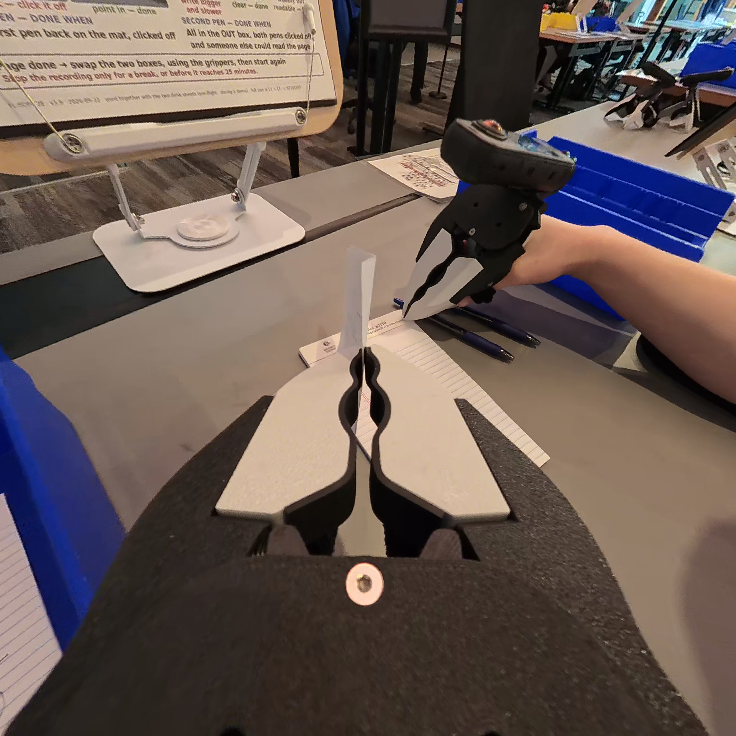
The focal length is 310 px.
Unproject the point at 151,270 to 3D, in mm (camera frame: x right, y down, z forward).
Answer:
(-245, -110, 350)

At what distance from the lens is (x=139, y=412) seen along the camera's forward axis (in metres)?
0.249

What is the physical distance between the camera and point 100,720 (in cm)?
3.7

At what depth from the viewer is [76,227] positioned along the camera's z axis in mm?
1634

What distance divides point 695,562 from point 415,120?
426.8 centimetres

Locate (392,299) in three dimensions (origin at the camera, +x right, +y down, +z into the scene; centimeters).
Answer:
(2.9, -8.0, 36.3)

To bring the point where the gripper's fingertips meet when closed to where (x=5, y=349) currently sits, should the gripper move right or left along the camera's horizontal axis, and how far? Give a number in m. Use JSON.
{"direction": "left", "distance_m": 0.319}

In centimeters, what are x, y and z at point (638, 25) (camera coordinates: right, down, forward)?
(368.7, -467.1, 421.6)

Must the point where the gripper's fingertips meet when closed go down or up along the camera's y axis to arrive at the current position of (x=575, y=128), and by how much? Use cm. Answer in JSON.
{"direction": "up", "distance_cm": 80.1}

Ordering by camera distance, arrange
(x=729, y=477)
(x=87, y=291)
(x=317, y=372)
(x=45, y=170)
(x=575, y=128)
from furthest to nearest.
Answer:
(x=575, y=128) → (x=87, y=291) → (x=729, y=477) → (x=45, y=170) → (x=317, y=372)

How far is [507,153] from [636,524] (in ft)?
0.913

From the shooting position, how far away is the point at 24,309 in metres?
0.304

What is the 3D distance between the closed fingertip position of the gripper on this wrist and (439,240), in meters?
0.208

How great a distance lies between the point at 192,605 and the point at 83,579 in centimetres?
10.1

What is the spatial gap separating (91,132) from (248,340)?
18.2 cm

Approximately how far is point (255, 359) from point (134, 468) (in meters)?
0.123

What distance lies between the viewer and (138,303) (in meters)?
0.323

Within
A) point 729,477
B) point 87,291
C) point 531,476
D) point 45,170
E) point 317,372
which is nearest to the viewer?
point 531,476

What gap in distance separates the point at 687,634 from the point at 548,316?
0.955 ft

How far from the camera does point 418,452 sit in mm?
78

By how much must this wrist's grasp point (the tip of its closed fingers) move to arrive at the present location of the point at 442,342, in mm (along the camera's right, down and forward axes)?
(80, -20, 184)

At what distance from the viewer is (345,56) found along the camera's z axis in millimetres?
2685

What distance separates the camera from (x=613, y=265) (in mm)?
292

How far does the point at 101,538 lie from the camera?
0.152m

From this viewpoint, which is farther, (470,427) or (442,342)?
(442,342)

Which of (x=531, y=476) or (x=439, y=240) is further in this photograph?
(x=439, y=240)
